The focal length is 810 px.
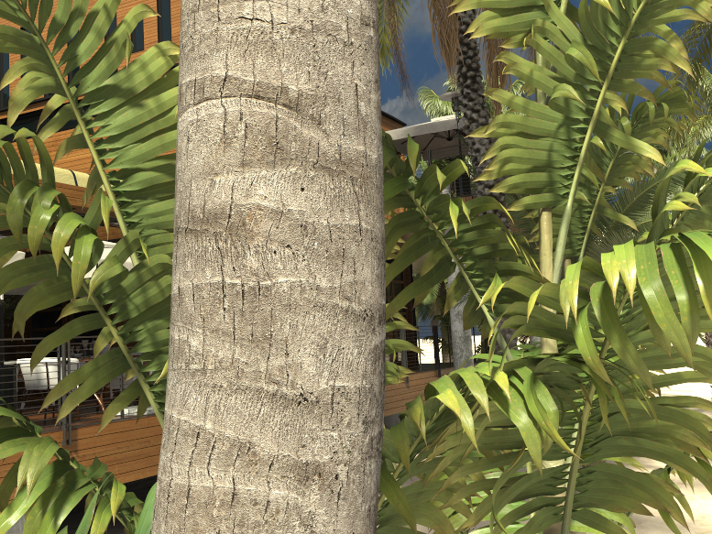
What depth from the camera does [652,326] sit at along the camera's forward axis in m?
1.89

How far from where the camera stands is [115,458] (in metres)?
9.47

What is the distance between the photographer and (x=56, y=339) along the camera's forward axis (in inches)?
119

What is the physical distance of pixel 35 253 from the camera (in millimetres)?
2463

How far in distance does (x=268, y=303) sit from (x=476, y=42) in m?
11.0

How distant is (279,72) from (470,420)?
46.9 inches

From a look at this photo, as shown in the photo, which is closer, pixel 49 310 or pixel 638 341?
pixel 638 341

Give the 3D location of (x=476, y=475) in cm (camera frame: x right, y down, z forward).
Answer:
(44, 76, 296)

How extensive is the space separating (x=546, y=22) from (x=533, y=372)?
1.53 m

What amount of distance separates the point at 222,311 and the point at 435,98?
3820 cm

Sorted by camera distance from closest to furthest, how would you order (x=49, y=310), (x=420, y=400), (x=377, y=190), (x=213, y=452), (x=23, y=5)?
(x=213, y=452) → (x=377, y=190) → (x=420, y=400) → (x=23, y=5) → (x=49, y=310)

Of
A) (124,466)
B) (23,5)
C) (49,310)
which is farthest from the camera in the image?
(49,310)

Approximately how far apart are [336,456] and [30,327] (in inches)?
786

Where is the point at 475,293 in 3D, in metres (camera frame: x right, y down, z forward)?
(0.46, 0.10, 3.15)

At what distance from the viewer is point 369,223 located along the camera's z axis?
4.80 ft

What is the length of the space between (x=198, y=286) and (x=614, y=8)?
7.94ft

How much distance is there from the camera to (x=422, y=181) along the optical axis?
3.01m

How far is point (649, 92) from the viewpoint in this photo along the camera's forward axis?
3.53 m

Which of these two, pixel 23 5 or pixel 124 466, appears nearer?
pixel 23 5

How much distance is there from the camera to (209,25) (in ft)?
4.79

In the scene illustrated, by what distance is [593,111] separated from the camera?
129 inches

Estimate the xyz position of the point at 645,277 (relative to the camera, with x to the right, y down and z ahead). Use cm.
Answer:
(67, 2, 187)

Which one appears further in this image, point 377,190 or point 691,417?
point 691,417
